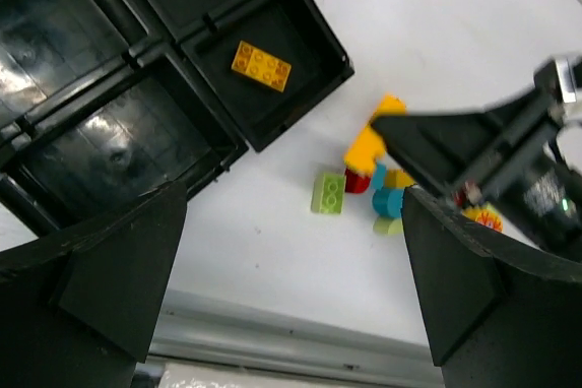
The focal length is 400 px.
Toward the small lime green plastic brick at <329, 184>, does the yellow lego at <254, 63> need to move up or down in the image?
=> Down
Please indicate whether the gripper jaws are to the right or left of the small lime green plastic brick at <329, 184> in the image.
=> Left
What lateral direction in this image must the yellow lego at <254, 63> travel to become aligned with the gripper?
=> Right
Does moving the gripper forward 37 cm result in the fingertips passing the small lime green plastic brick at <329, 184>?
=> Yep
